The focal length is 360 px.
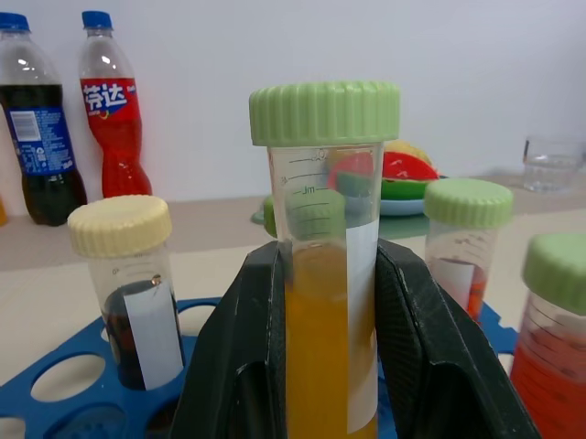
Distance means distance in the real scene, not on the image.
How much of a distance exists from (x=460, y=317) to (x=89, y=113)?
1.596ft

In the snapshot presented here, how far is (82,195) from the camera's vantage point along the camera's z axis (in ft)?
1.573

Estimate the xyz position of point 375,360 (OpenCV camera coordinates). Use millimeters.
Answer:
(21, 36, 94)

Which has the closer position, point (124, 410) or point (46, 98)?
point (124, 410)

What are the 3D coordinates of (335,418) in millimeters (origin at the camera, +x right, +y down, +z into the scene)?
(11, 50, 91)

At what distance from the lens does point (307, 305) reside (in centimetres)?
8.5

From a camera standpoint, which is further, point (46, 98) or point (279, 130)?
point (46, 98)

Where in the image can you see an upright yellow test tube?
[320, 356]

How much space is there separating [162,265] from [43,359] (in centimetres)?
8.4

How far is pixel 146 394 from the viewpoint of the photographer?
15.0 centimetres

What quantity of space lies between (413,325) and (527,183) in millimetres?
636

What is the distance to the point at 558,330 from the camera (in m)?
0.102

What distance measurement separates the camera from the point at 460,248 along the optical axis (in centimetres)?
15.0

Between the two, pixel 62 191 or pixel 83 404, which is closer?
pixel 83 404

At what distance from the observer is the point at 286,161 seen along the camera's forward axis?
0.263ft

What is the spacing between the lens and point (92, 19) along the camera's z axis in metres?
0.411

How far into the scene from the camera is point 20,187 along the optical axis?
0.483 m

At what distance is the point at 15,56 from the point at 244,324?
19.78 inches
